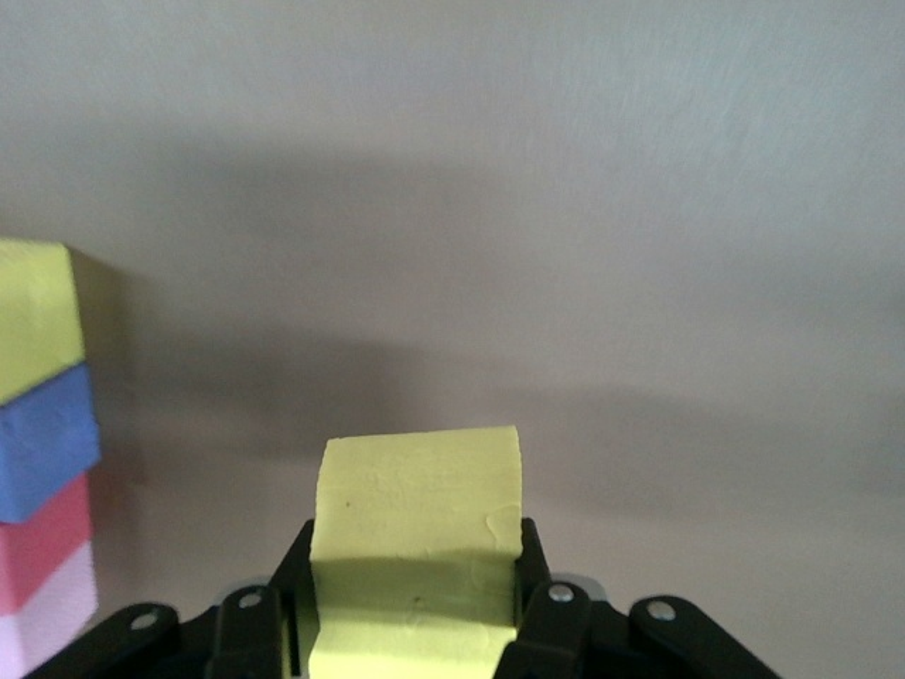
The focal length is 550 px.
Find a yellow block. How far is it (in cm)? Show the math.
Pixel: (38, 307)
Opposite edges: (42, 244), (42, 381)
Size in pixels = 381 − 244 = 137 px
Real size ≈ 6.7 cm
Depth = focal length × real size ÷ size in pixels = 550 × 6.7 ÷ 137 = 26.9 cm
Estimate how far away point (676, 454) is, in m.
0.291
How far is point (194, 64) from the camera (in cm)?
23.9
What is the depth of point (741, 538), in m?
0.306
